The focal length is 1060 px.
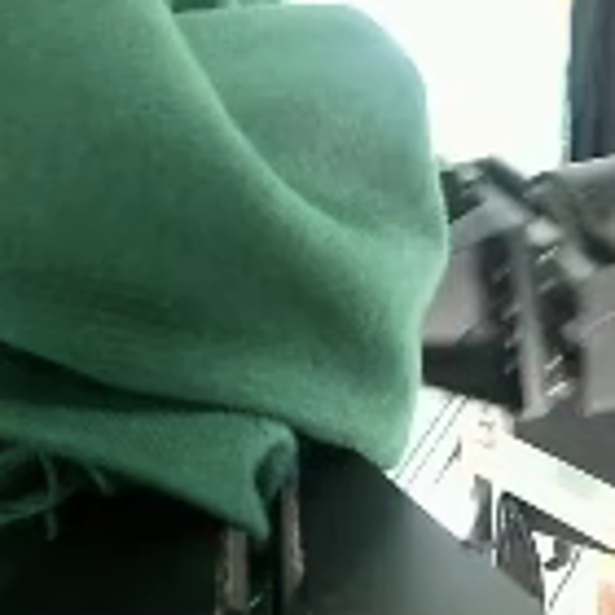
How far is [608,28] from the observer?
66.4 cm

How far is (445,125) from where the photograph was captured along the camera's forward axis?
1.619ft

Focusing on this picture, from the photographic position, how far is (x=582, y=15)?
0.637m

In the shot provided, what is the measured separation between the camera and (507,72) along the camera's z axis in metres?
0.550

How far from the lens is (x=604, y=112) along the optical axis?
682mm

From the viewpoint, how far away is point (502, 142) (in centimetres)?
56.4

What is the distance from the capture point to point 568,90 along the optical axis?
0.651m

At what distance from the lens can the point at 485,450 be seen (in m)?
0.604
